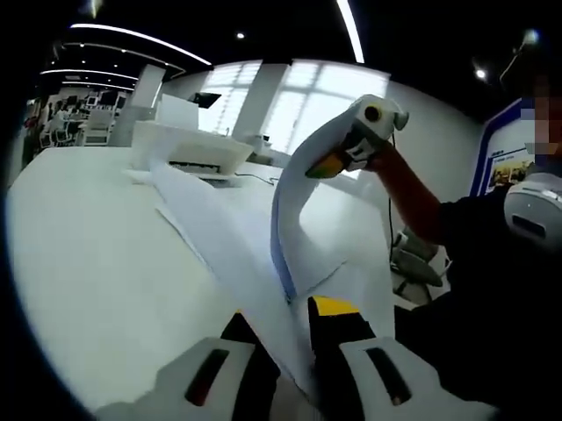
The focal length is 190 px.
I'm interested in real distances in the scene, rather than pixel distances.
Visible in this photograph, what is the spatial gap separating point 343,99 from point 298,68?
3.445 ft

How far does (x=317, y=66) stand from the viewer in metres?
2.374

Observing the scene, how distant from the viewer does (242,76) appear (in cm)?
295.0

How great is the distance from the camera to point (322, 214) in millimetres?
664

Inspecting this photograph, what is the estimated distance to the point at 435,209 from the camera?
318 mm

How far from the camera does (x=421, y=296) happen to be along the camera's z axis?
5.233 feet

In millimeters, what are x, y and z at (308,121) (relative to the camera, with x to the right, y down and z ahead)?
(229, -1339, 2567)

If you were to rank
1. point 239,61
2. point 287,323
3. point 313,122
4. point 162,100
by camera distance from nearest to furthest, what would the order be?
point 287,323, point 162,100, point 313,122, point 239,61

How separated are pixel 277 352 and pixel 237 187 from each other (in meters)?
0.566

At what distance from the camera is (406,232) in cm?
144.4

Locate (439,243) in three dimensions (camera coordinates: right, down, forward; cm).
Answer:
(34.1, 7.8, 32.8)

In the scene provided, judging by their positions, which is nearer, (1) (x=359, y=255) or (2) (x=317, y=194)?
(1) (x=359, y=255)

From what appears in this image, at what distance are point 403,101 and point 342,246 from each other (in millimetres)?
2678

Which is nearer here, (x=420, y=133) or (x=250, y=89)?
(x=420, y=133)

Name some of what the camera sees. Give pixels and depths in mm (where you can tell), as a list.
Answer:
- white printer [189, 145]: 463 mm
- white table [97, 254]
- chair [417, 263]: 1237 mm

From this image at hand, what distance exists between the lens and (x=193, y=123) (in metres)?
0.683

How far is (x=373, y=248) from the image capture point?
0.487 metres

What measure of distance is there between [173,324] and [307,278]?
0.612 feet
